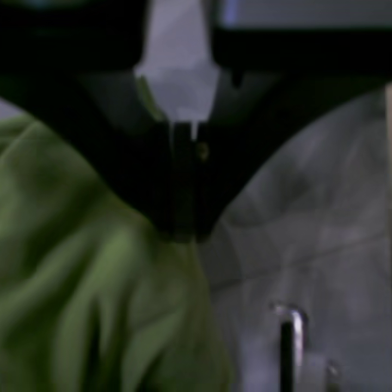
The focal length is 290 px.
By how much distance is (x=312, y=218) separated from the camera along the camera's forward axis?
0.194 meters

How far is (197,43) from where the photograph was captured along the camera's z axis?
17.5 cm

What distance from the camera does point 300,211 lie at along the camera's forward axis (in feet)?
0.628

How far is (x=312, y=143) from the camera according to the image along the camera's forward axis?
18.5 cm

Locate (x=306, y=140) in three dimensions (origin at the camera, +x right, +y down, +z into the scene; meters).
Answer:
(0.067, -0.034, 0.183)

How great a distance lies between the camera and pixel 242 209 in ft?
0.600

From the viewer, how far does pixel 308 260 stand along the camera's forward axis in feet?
0.651

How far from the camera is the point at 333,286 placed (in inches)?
8.13

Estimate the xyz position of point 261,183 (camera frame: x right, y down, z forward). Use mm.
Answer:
(41, -8, 183)

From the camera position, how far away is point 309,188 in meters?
0.190

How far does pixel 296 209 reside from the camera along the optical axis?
0.191m
